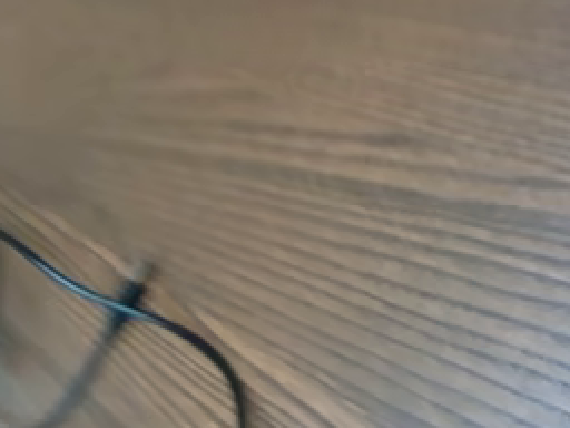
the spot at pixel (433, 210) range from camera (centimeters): 32.2
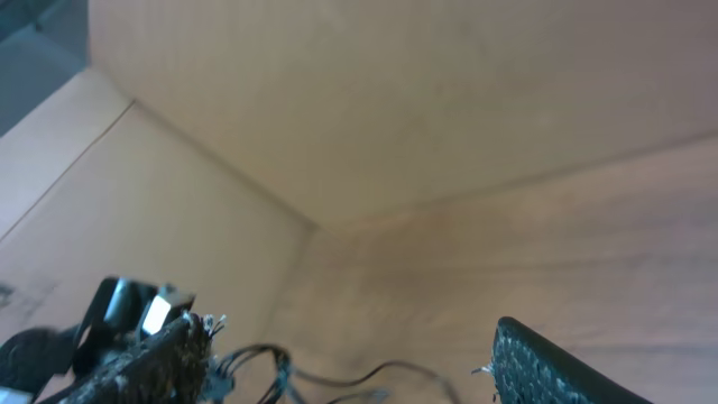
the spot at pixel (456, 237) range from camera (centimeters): 68.4
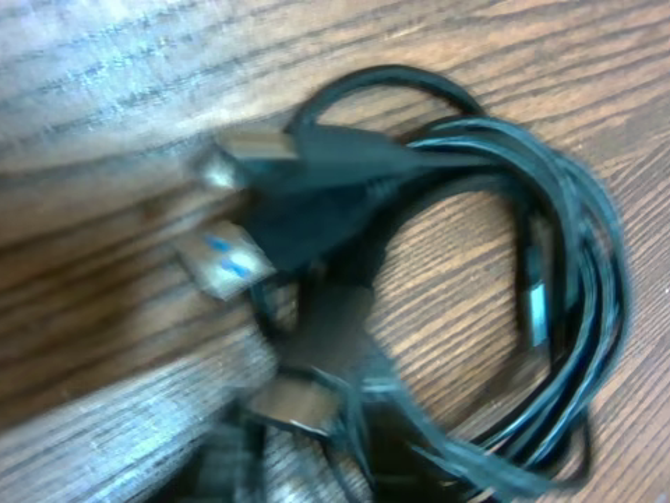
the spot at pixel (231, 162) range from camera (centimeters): 10.6
